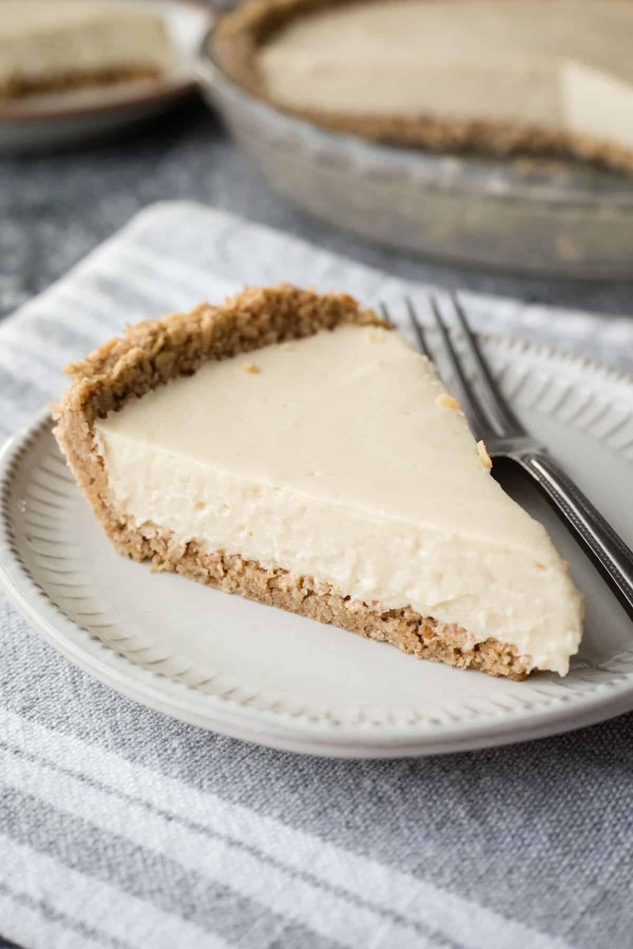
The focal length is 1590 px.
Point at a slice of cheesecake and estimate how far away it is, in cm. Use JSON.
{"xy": [315, 479], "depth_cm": 31.6}
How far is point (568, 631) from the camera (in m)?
0.30
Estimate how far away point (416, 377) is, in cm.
34.9
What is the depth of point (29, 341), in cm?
42.5
